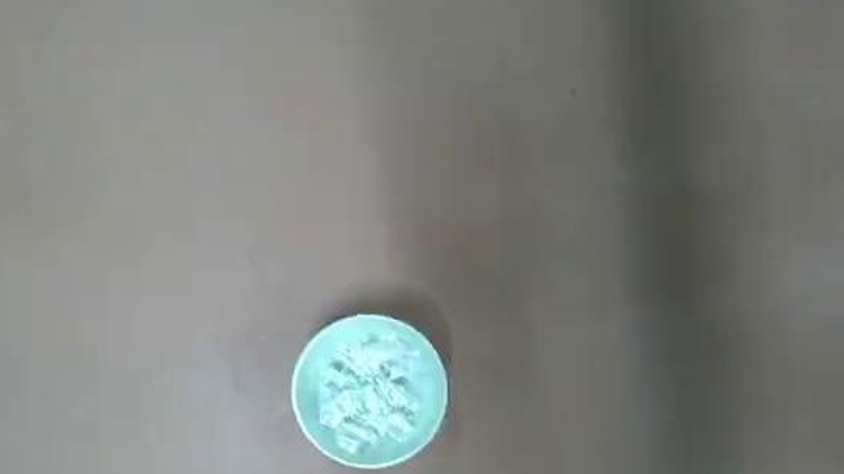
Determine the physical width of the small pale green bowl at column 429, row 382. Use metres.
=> It's about 0.137 metres across.
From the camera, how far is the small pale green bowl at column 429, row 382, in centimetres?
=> Around 55.0 centimetres.
